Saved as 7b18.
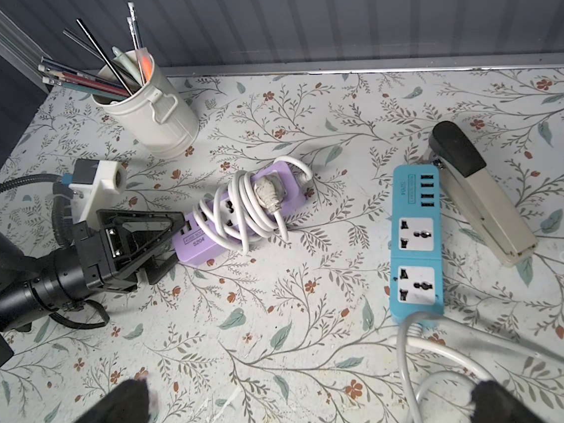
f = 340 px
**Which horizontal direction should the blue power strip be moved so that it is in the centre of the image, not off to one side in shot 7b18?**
left

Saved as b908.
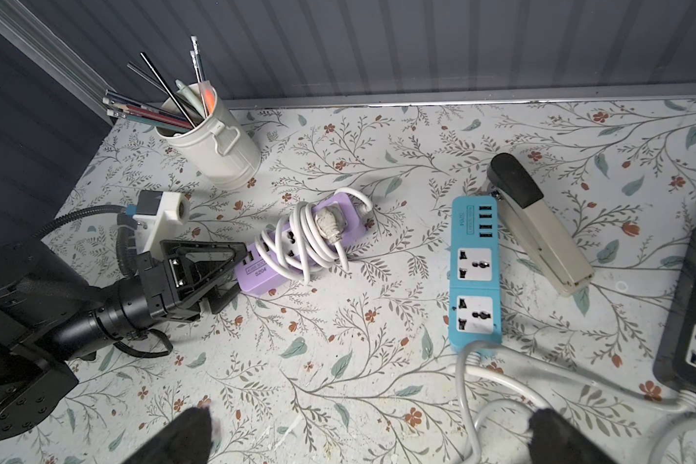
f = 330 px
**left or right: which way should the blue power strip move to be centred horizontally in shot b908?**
left

